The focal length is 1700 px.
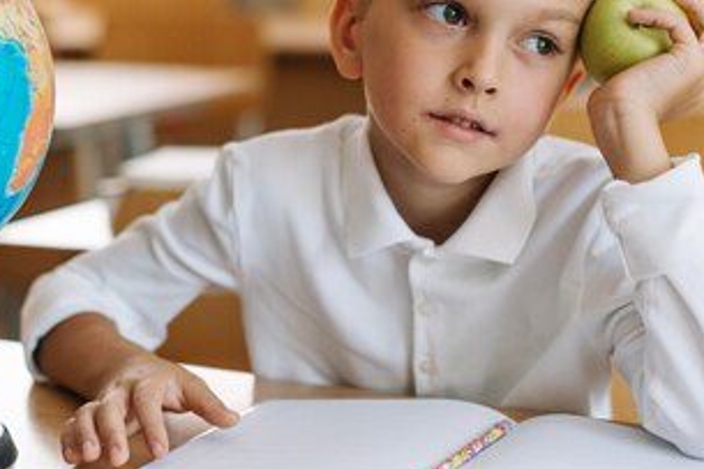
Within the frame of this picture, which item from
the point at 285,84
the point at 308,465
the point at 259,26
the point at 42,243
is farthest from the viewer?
the point at 285,84

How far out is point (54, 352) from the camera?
58.5 inches

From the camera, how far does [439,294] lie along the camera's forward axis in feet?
4.92

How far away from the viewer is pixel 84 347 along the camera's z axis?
4.80 ft

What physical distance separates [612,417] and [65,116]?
2036mm

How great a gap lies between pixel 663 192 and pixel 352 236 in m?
0.35

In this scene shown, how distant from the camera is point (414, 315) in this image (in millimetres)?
1506

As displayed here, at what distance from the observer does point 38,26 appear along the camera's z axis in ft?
4.08

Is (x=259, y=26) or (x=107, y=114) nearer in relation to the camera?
(x=107, y=114)

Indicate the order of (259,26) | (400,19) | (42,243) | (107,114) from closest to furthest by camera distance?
1. (400,19)
2. (42,243)
3. (107,114)
4. (259,26)

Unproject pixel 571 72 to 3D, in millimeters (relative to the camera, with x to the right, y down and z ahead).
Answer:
(186, -137, 1427)

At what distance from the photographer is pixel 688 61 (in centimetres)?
132

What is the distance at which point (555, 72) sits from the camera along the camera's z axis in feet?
4.55

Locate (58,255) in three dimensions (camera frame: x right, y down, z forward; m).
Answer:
(-0.40, 0.03, 2.32)

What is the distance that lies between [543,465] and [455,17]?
0.40m

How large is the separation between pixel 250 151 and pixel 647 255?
0.47 meters

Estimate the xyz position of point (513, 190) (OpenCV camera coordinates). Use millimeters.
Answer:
(141, -38, 1479)

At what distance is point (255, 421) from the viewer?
4.40 ft

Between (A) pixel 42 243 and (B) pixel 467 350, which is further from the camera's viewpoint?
(A) pixel 42 243

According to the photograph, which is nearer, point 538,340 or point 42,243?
point 538,340

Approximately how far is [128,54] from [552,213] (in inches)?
143

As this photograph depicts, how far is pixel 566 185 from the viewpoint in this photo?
1.50 metres

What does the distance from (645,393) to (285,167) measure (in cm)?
47
